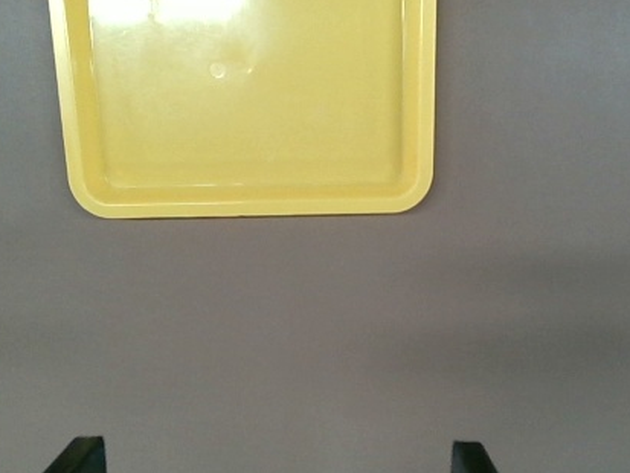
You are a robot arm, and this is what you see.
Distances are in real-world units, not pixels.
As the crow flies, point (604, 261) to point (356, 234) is 24.8 centimetres.
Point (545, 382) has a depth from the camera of 60.7 centimetres.
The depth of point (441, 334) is 59.7 centimetres.
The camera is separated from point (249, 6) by 53.2 centimetres.
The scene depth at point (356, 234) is 57.6 centimetres.
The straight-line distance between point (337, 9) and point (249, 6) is 8.0 centimetres.
